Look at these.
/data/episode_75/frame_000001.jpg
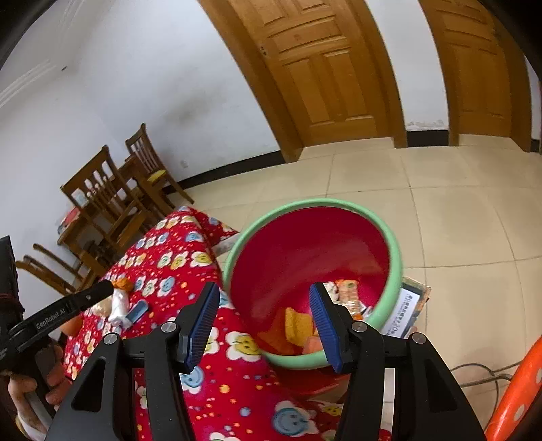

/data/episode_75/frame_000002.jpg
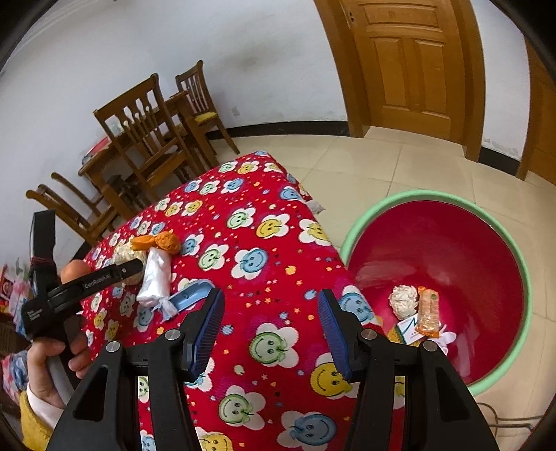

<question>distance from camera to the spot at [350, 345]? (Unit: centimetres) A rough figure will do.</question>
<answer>7</answer>
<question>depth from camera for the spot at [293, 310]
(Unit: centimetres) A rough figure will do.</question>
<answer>16</answer>
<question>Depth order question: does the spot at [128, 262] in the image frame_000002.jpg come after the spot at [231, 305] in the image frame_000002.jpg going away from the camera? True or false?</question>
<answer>true</answer>
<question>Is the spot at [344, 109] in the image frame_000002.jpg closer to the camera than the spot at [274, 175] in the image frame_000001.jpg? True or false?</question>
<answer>true</answer>
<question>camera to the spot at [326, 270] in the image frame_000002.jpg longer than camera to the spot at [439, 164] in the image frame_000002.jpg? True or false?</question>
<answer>false</answer>
